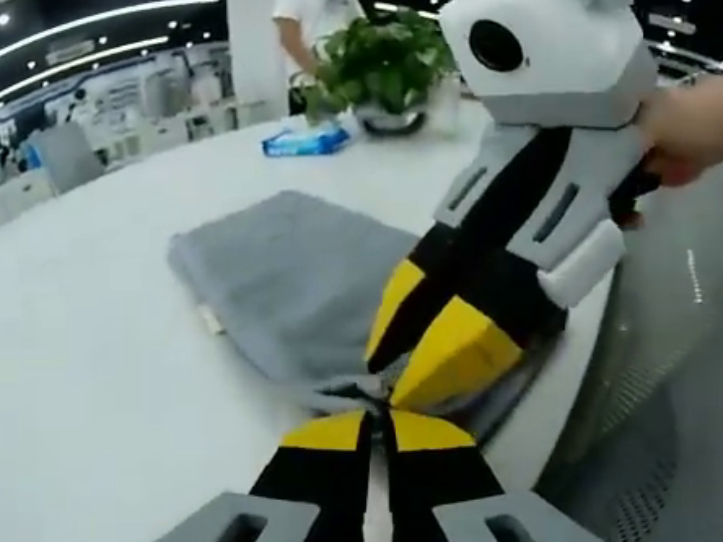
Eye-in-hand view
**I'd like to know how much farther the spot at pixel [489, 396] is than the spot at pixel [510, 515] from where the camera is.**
Roughly 4.9 in.

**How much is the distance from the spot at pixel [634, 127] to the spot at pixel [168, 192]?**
Roughly 25.4 in.

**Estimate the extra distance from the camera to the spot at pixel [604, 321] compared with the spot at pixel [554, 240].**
Roughly 4.5 in.

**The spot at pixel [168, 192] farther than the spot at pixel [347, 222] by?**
Roughly 7.9 in.

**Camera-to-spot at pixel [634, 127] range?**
Roughly 3.6 in.

